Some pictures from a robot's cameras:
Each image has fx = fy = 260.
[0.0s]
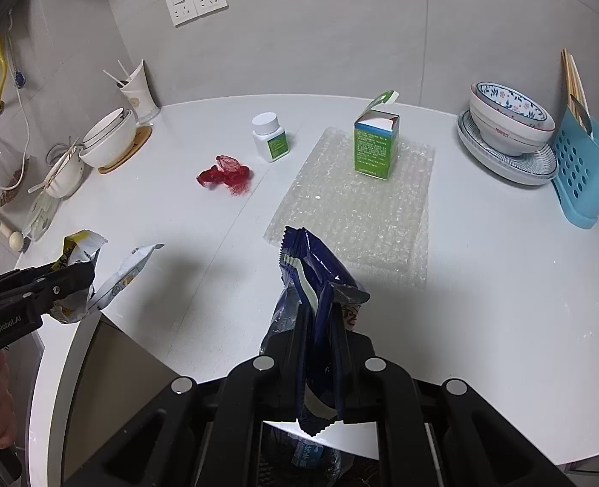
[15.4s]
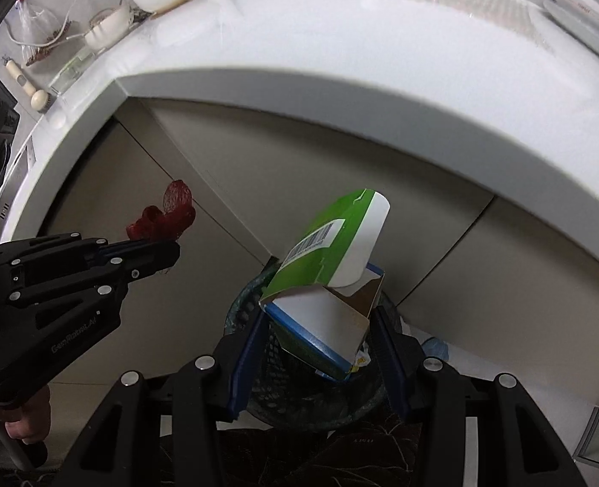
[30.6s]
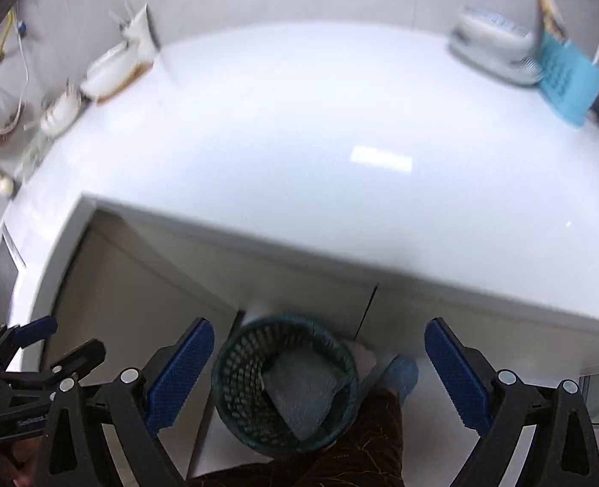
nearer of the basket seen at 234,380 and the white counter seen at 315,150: the white counter
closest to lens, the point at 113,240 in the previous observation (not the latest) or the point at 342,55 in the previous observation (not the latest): the point at 342,55 in the previous observation (not the latest)
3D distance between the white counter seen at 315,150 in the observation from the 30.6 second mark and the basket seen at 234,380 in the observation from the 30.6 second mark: 490 mm
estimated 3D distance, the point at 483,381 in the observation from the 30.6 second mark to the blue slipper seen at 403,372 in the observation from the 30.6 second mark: 896 mm
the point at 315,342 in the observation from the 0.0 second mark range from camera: 97 mm
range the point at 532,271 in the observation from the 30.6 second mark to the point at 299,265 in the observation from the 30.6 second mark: 195 mm
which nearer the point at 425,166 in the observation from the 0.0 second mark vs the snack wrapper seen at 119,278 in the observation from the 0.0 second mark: the snack wrapper seen at 119,278 in the observation from the 0.0 second mark
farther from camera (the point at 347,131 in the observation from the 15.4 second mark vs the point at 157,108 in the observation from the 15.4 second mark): the point at 157,108 in the observation from the 15.4 second mark
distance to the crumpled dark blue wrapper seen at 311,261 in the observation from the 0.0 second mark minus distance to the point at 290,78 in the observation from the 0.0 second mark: -371 mm
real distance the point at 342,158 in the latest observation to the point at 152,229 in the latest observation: 311 mm
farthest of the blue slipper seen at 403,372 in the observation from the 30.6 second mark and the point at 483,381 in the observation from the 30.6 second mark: the blue slipper seen at 403,372 in the observation from the 30.6 second mark
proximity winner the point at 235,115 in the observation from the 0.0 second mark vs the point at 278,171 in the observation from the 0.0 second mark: the point at 278,171 in the observation from the 0.0 second mark
